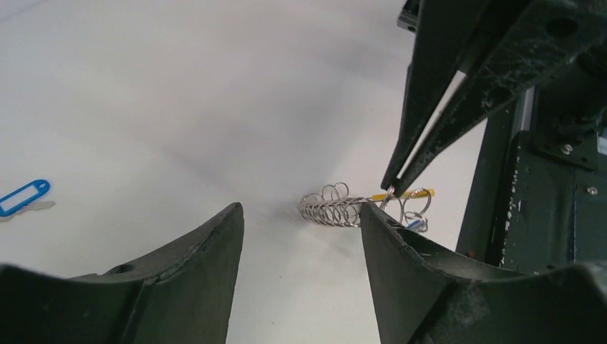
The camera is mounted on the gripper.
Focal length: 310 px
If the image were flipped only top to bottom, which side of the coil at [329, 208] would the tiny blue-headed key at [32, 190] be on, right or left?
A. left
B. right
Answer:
A
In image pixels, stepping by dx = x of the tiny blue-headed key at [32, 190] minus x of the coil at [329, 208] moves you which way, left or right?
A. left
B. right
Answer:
A
